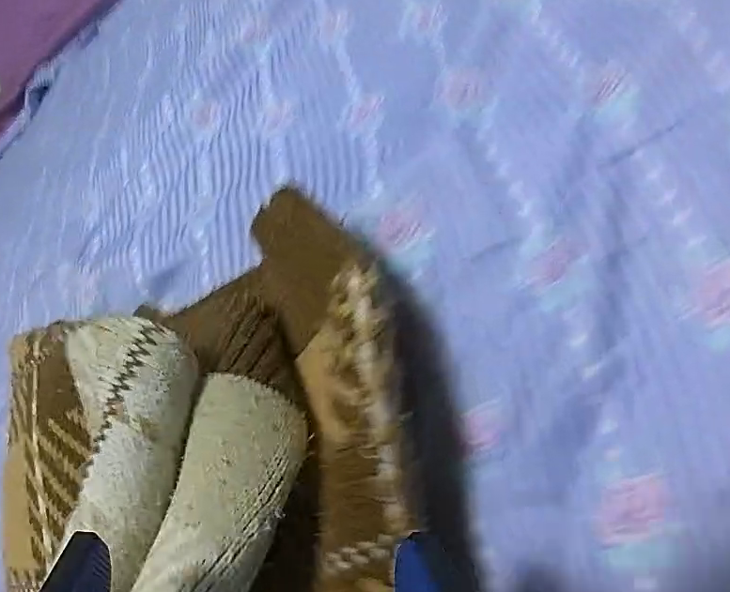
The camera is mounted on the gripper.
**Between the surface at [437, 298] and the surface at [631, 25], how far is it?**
roughly 12.7 centimetres

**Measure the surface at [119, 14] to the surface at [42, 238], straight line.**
Somewhere around 37.5 centimetres.

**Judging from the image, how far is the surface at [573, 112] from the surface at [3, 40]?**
About 164.7 centimetres, straight-line.

